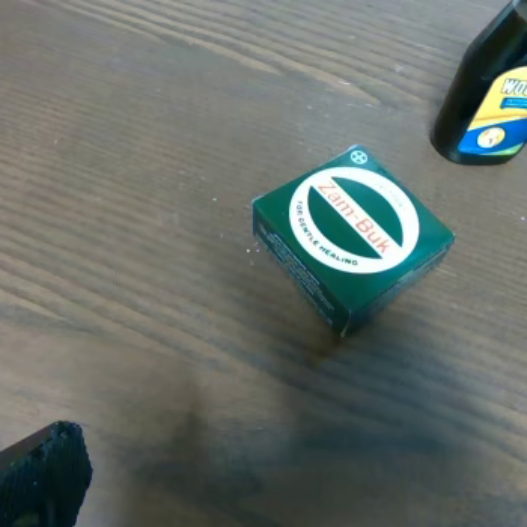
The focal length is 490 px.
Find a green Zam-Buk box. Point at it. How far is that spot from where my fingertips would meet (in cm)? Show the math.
Where the fingertips would meet: pixel (302, 445), depth ≈ 9.5 cm
Green Zam-Buk box: pixel (353, 234), depth ≈ 20.5 cm
Ahead = object depth − fingertip depth = 20.5 − 9.5 = 11.0 cm
Right of the fingertips ≈ 2.0 cm
Down from the fingertips ≈ -5.0 cm
Straight-line distance = √(ahead² + right² + down²) = √(11.0² + 2.0² + (-5.0)²) = 12.2 cm
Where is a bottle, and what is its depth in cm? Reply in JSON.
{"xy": [512, 76], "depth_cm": 22.2}
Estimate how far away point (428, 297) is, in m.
0.22
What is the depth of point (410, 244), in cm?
20.6
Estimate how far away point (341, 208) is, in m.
0.21
